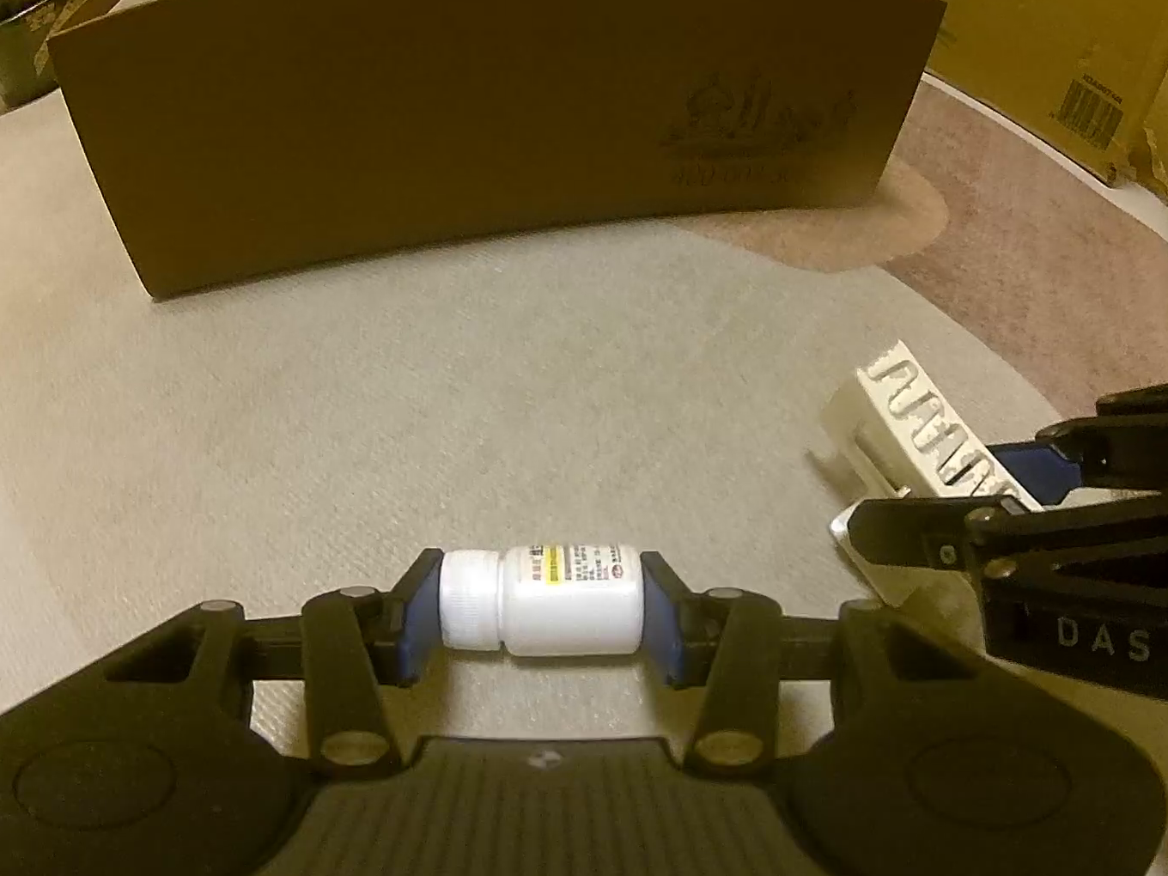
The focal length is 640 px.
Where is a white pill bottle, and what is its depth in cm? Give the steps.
Position in the image: (528, 599)
Endpoints: (541, 545), (541, 655)
Apparent size = 655 - 545 = 110 px
True size ≈ 2.5 cm
Depth = focal length · true size / apparent size = 640 · 2.5 / 110 = 14.5 cm
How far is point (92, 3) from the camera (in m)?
0.16
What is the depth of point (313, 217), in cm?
21.9
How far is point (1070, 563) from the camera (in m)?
0.08
